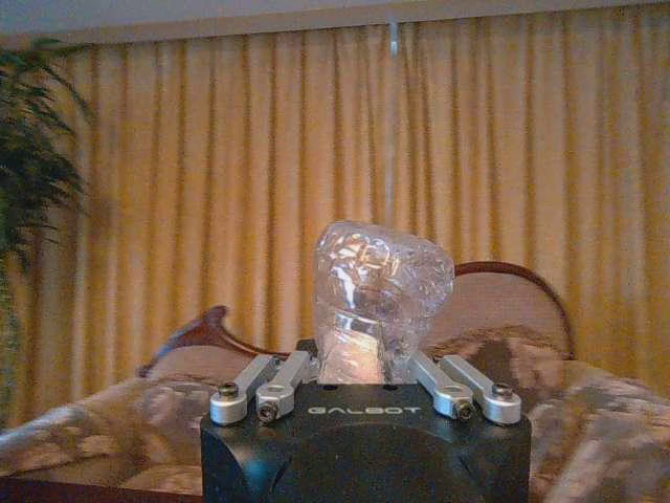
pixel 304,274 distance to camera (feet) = 7.1
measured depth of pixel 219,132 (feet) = 7.3
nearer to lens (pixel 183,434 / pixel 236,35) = pixel 183,434
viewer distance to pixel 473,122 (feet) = 6.8
